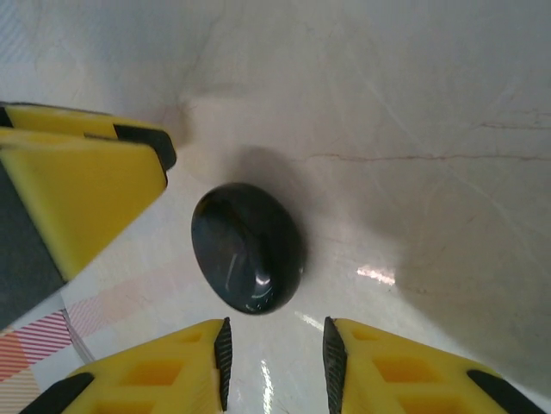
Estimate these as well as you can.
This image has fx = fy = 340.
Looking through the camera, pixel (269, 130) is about 4.5 inches away.
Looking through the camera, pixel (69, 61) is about 8.9 inches away.
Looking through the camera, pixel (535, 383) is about 3.1 inches away.
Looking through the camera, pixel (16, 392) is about 24.5 inches away.
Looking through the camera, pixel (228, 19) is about 4.4 inches away.
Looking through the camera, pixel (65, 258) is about 3.4 inches away.
